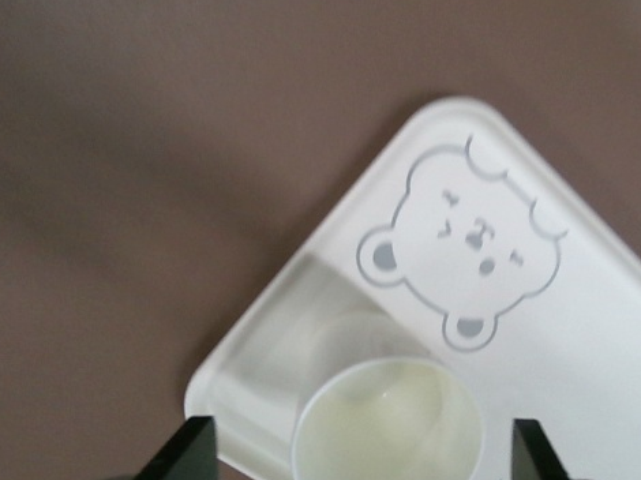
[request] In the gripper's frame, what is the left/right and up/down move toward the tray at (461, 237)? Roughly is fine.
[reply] Right by 4 centimeters, up by 6 centimeters.
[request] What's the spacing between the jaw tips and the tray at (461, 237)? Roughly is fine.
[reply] 14 centimeters.
